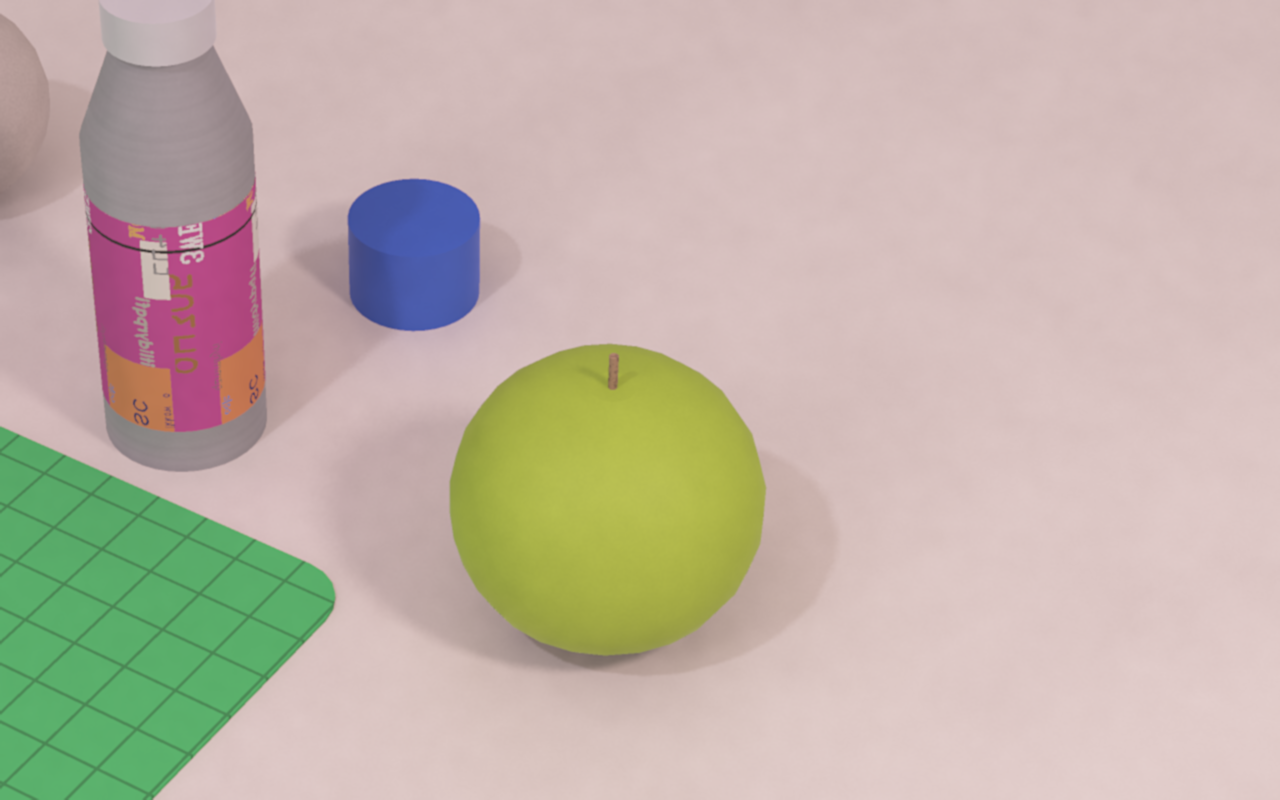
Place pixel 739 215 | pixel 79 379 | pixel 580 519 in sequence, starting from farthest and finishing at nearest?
1. pixel 739 215
2. pixel 79 379
3. pixel 580 519

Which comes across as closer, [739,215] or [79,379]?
[79,379]

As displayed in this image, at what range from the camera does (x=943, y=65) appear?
1040 mm

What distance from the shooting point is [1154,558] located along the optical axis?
0.850m

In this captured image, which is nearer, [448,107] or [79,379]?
[79,379]

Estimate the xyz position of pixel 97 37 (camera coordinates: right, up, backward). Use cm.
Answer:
(-18.5, 12.4, -103.2)

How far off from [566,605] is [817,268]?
0.214 m

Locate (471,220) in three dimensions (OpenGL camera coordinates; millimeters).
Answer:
(-51, 54, -913)

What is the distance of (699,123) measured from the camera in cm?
100.7

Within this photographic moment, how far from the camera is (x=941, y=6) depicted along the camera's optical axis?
3.507ft

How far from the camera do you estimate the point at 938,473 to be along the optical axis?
875 mm

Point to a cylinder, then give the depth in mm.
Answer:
(414, 254), 898 mm

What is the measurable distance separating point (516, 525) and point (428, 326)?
0.160 m

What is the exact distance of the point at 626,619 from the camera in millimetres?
773

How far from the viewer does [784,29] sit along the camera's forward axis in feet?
3.455

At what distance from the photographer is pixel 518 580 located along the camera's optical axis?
77.3 centimetres

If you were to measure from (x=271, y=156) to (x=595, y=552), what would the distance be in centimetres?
27.2

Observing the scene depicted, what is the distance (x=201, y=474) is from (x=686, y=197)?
19.9 centimetres
